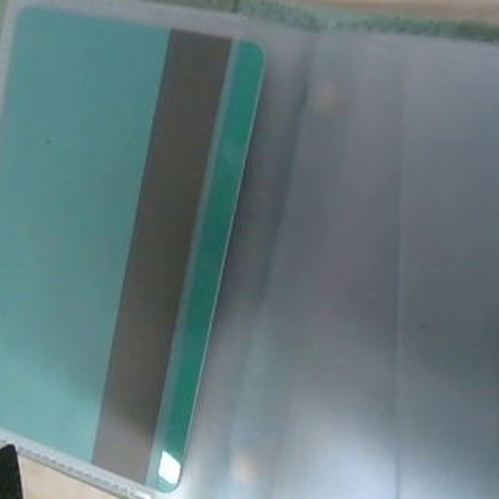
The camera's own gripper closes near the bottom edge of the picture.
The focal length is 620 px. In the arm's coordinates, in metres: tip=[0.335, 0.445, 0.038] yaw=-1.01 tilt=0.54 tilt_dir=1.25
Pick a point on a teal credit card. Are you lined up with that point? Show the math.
Teal credit card: pixel (123, 116)
Spot straight below the gripper: (337, 454)
Error right in the picture ≈ -0.041 m
Error up in the picture ≈ 0.060 m
Picture right, in the arm's axes = (cos(yaw), sin(yaw)) = (cos(-1.01), sin(-1.01)) = (0.532, -0.847)
Picture up, in the arm's axes = (-sin(yaw), cos(yaw)) = (0.847, 0.532)
Move = error right × picture right + error up × picture up = -0.041 × (0.532, -0.847) + 0.060 × (0.847, 0.532) = (0.029, 0.067) m
Target = tip + move = (0.335, 0.445) + (0.029, 0.067) = (0.364, 0.512) m
Length of the move = √(0.029² + 0.067²) = 0.073 m
Lined up (within 0.02 m)? 0.073 ≥ 0.02, so no
